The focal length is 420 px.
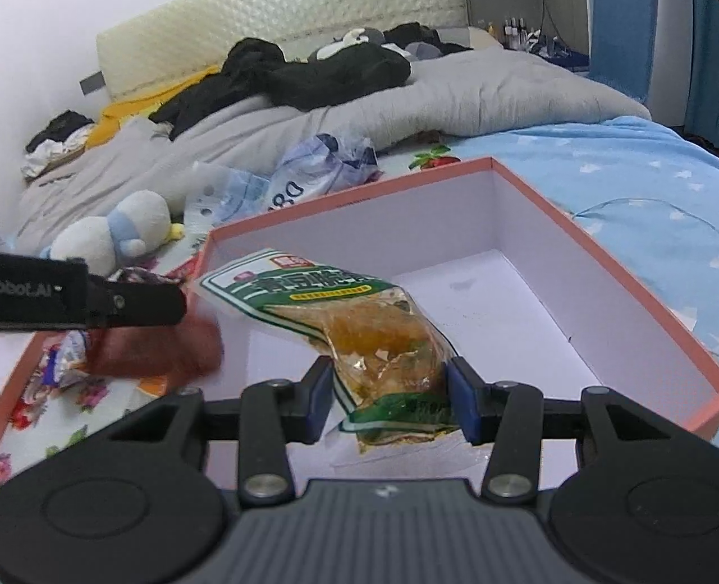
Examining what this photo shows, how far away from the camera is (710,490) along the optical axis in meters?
0.04

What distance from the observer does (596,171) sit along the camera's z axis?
21.99 inches

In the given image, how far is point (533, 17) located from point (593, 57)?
457 mm

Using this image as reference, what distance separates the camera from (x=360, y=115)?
71.2cm

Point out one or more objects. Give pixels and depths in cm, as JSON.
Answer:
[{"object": "green-labelled packet", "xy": [360, 335], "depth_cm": 13.8}]

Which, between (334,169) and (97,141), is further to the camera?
(97,141)

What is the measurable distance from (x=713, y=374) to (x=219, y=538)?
232mm

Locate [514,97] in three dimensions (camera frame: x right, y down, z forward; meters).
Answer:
(0.292, -0.368, 0.691)

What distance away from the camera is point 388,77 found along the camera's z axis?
0.84 meters

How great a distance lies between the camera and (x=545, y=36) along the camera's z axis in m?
1.59

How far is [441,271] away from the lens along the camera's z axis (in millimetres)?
463

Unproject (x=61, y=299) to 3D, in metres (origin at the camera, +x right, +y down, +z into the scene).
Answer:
(-0.086, 0.004, 0.097)

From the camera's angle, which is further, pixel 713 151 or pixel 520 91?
pixel 713 151

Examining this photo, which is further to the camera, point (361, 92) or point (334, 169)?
point (361, 92)

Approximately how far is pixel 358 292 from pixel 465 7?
2.05 meters

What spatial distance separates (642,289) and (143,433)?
25.9cm

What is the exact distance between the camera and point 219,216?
62.6 centimetres

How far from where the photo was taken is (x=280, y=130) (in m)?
0.73
